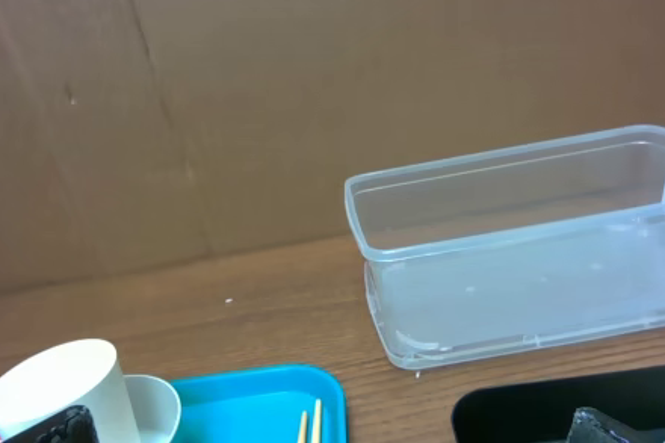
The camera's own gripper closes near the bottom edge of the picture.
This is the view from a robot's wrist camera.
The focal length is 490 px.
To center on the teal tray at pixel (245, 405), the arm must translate left.
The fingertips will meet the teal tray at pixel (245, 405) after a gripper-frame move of 7cm left, 19cm down and 22cm forward.
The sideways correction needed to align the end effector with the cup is 16cm left.
